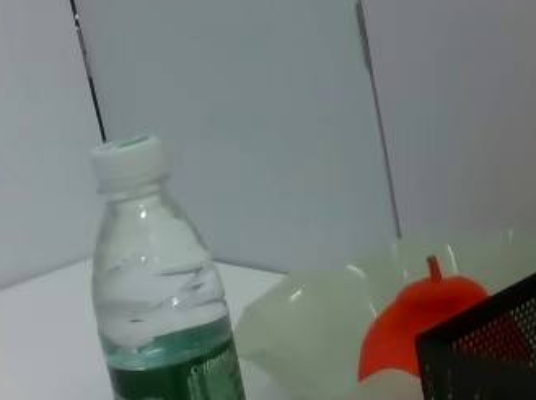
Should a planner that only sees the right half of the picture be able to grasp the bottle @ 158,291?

No

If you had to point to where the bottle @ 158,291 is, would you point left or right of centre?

Left

